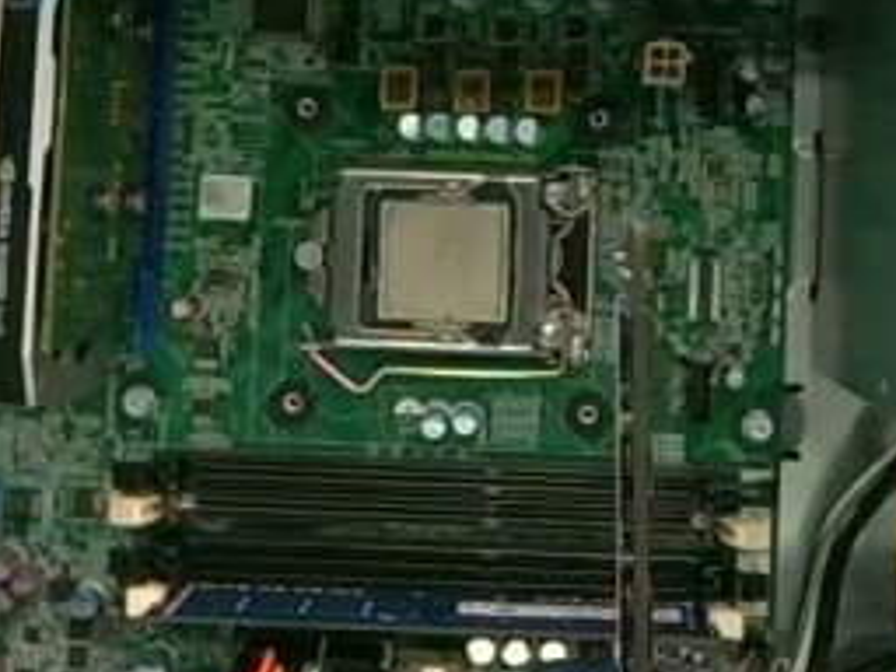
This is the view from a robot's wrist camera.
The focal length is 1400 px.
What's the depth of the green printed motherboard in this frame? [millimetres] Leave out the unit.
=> 355
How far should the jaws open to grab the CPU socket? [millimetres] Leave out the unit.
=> 45
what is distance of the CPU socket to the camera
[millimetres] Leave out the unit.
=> 349
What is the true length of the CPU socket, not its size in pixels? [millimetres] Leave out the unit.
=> 66
